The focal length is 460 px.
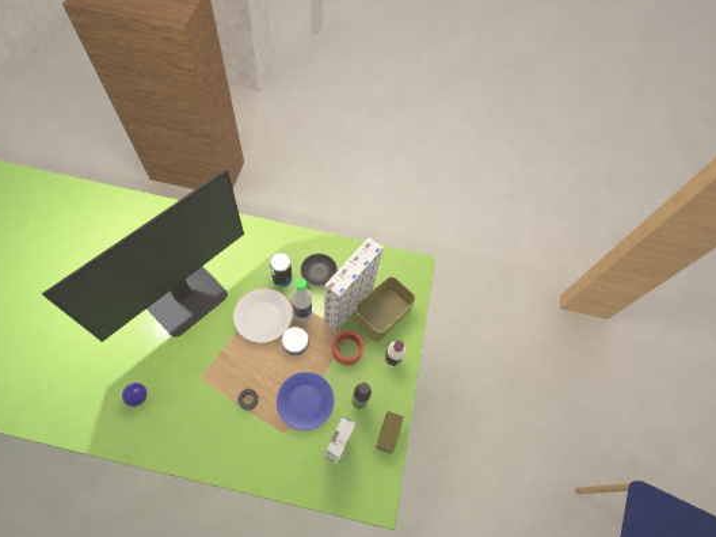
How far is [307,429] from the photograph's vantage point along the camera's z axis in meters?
1.320

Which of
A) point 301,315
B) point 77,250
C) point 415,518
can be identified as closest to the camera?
point 301,315

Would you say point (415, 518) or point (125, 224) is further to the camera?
point (415, 518)

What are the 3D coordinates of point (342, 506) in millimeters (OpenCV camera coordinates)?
(-44, 647, 1251)

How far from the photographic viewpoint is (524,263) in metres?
2.766

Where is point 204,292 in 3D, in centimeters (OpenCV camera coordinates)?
(-50.3, 7.9, 149.8)

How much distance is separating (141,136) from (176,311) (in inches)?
56.99

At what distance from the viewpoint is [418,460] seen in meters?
2.204

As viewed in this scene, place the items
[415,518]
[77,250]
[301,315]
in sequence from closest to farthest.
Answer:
[301,315] < [77,250] < [415,518]

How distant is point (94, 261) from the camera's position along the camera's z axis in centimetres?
105.4

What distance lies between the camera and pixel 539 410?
7.755 ft

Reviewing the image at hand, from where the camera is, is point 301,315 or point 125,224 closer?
point 301,315

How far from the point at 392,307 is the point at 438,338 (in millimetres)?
1048

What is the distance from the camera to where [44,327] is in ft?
4.631

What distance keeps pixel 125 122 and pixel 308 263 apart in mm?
1532

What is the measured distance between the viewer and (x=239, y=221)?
1.411 m

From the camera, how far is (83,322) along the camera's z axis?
3.824ft

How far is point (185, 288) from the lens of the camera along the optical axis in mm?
1445

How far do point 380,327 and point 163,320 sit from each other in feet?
2.253

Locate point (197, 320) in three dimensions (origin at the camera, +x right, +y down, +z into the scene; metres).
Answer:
(-0.509, 0.166, 1.452)

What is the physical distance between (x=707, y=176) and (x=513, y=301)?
3.811ft

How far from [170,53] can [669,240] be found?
7.349ft
